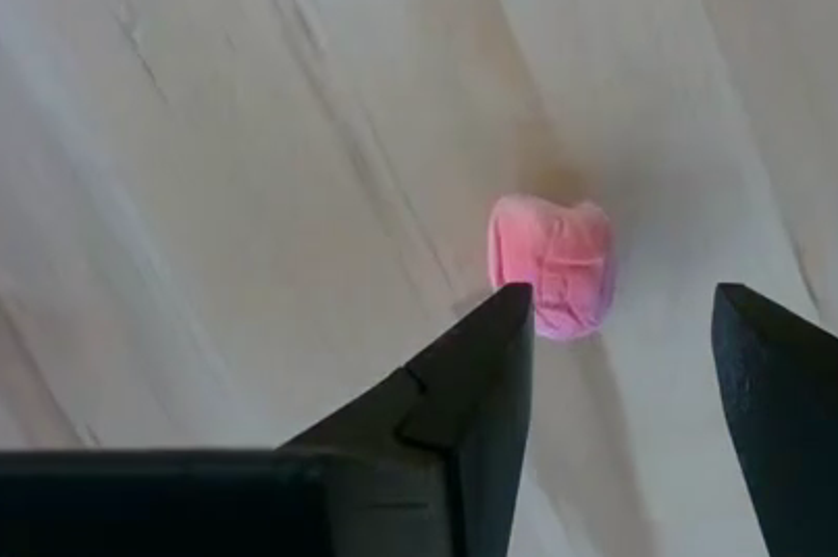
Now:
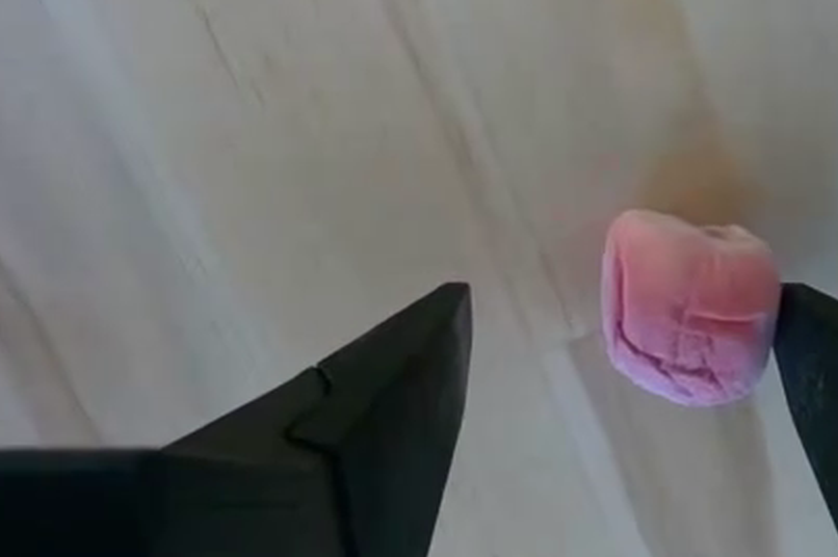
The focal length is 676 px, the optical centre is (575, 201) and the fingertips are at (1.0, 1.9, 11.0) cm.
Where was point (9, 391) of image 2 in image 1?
out of view
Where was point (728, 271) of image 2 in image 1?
[575, 229]
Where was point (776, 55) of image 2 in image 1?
[596, 78]
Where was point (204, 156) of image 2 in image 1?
[151, 176]
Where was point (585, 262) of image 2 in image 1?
[464, 238]
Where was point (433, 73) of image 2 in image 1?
[332, 100]
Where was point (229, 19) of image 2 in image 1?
[167, 67]
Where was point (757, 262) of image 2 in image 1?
[596, 222]
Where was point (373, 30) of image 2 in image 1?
[282, 69]
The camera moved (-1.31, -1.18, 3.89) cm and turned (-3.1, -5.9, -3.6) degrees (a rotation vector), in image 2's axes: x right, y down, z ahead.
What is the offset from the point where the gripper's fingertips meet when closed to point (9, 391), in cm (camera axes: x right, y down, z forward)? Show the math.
Match in image 1: out of view, so can't triangulate
Estimated depth ≈ 12.2 cm
Right of the camera ≈ -10.4 cm
Down from the camera ≈ 3.5 cm
From the fingertips = (right, down, depth) − fingertips = (-10.4, 3.5, 12.2) − (1.0, 1.9, 11.0) = (-11.4, 1.6, 1.2) cm
Between the fingers? no
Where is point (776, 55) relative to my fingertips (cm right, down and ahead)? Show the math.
Match in image 1: (596, 78)
Lens distortion: small
Corrected for the turn = (596, 78) rotated by (3.1, 5.9, 3.6) degrees = (676, 42)
Disparity in x = 676 − 776 = -100 px
Pixels from centre = 676 − 575 = 101 px
Depth = (focal length × move right − pixels from centre × move ahead) ÷ disparity = (676 × (-1.31) − 101 × 3.89) ÷ (-100) = (-885.56 − 392.89) ÷ (-100) = -1278.45 ÷ (-100) = 12.8 cm
Right of the camera = (x − centre x) × depth ÷ focal length = (776 − 575) × 12.8 ÷ 676 = 3.8 cm
Down from the camera = (y − centre y) × depth ÷ focal length = (55 − 201) × 12.8 ÷ 676 = -2.8 cm
From the fingertips = (right, down, depth) − fingertips = (3.8, -2.8, 12.8) − (1.0, 1.9, 11.0) = (2.8, -4.7, 1.8) cm
Between the fingers? no
